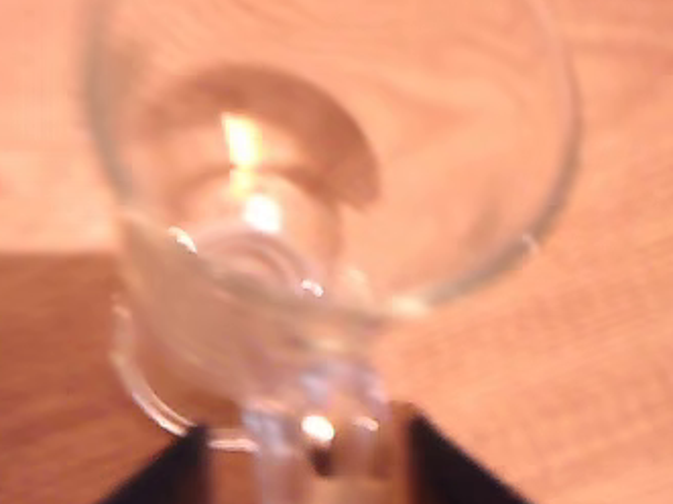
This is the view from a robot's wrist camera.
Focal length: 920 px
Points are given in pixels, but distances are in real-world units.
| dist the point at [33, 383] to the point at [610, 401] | 13.8 cm. |
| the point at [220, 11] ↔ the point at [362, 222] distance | 7.2 cm. |
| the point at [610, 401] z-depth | 23.1 cm. |
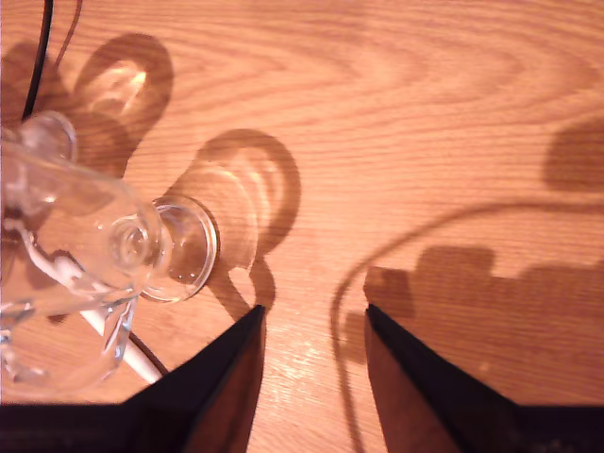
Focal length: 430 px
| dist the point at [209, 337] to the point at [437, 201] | 12.5 cm. |
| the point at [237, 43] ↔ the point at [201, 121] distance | 4.5 cm. |
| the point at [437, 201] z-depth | 18.5 cm. |
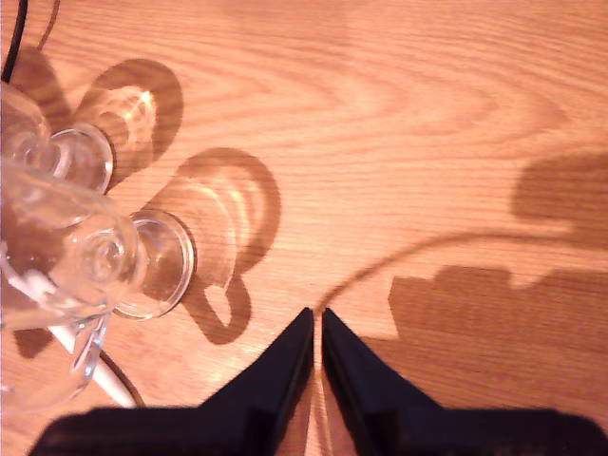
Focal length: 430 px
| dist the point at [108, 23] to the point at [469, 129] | 21.4 cm. |
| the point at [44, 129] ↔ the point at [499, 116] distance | 24.5 cm. |
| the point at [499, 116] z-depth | 19.1 cm. |
